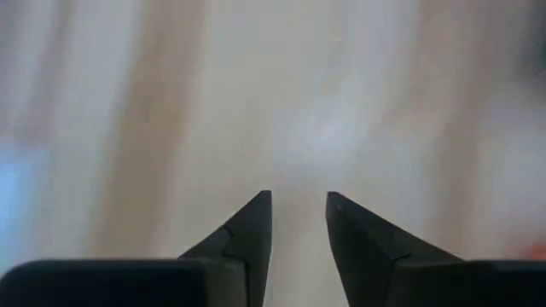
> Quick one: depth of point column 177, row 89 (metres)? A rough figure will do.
0.17 m
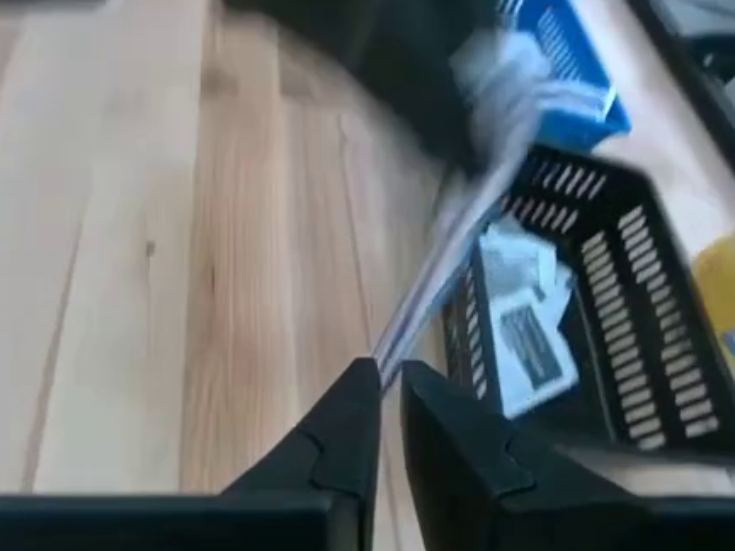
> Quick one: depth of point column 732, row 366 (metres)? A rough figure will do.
0.28 m
